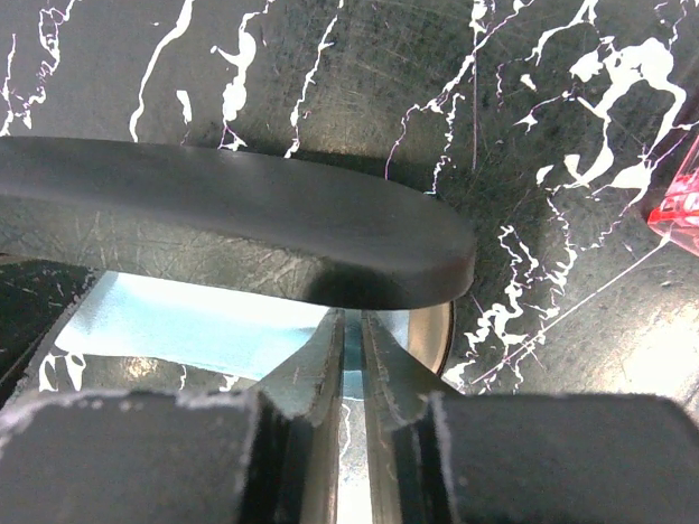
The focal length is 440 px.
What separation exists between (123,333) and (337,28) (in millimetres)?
135

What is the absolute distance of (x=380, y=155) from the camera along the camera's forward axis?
142 mm

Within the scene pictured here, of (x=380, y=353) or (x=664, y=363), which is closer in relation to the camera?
(x=380, y=353)

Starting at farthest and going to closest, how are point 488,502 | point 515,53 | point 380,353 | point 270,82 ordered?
point 270,82 > point 515,53 > point 380,353 > point 488,502

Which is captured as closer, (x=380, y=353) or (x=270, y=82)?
(x=380, y=353)

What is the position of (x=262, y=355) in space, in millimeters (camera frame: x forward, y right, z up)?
(161, -32, -34)

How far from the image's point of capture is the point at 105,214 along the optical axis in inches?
2.74

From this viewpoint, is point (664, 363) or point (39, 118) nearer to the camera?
point (664, 363)

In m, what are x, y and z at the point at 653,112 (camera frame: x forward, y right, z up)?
(0.119, 0.084, 0.041)

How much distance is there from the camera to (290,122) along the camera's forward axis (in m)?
0.147

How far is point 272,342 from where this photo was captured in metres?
0.159

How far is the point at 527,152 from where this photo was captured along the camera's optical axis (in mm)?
130

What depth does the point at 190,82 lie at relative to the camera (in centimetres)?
15.4

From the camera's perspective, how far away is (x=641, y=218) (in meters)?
0.125

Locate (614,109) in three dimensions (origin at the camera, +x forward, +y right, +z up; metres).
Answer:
(0.121, 0.074, 0.043)

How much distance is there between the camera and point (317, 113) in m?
0.144

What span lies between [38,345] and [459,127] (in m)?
0.150

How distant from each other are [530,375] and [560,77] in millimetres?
93

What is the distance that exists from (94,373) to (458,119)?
18.7 centimetres

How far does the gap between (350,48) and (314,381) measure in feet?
0.339

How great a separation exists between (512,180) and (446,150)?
2.2 centimetres

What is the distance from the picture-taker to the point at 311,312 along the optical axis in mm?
154

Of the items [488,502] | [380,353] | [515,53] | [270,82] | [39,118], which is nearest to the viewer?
[488,502]
